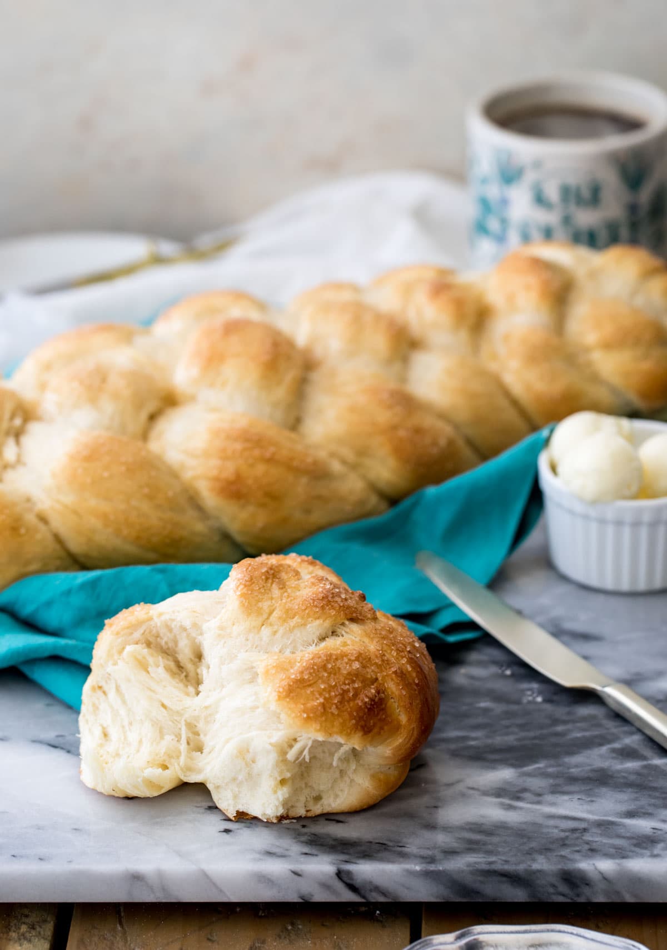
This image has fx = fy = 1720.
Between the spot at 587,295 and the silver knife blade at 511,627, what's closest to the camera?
the silver knife blade at 511,627
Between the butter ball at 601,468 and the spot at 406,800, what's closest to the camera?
the spot at 406,800
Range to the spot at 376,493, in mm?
Estimated at 634 millimeters.
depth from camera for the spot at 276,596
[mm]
The camera is 520 millimeters from the spot at 276,596.
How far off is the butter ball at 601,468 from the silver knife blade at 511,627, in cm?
~6.5 centimeters
